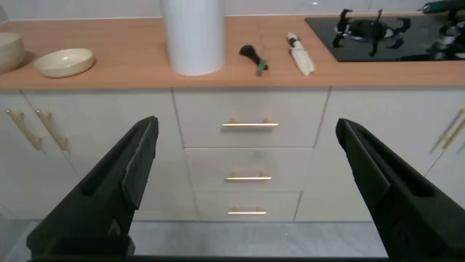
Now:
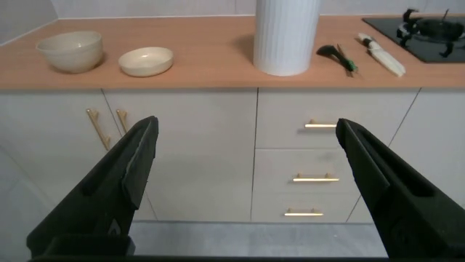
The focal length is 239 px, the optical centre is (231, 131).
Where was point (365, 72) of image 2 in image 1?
[276, 71]
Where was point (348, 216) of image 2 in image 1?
[294, 214]
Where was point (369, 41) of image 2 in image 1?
[294, 40]
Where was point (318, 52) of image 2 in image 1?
[240, 52]
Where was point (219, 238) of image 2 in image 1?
[170, 237]
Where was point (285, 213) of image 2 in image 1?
[229, 212]
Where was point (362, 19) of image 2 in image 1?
[304, 19]
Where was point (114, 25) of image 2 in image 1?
[61, 28]
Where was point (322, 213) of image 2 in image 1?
[265, 212]
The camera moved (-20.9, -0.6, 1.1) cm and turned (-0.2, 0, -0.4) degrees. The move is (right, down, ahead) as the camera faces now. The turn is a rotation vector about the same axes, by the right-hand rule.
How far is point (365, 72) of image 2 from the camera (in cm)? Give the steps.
Match in image 1: (276, 71)
Lens distortion: small
Corrected for the turn = (276, 71) rotated by (0.2, 0, 0.4) degrees = (276, 70)
Shift in x = 276 - 365 = -89 px
Pixels from centre = 276 - 231 = 45 px
Depth = (focal length * move right - pixels from centre * move ahead) / shift = (239 * (-20.9) - 45 * 1.1) / (-89) = (-4995.1 - 49.5) / (-89) = -5044.6 / (-89) = 56.7 cm
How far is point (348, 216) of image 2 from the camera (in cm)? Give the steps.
Match in image 1: (294, 214)
Lens distortion: small
Corrected for the turn = (294, 214) rotated by (0.2, 0, 0.4) degrees = (293, 214)
Shift in x = 293 - 348 = -55 px
Pixels from centre = 293 - 231 = 62 px
Depth = (focal length * move right - pixels from centre * move ahead) / shift = (239 * (-20.9) - 62 * 1.1) / (-55) = (-4995.1 - 68.2) / (-55) = -5063.3 / (-55) = 92.1 cm
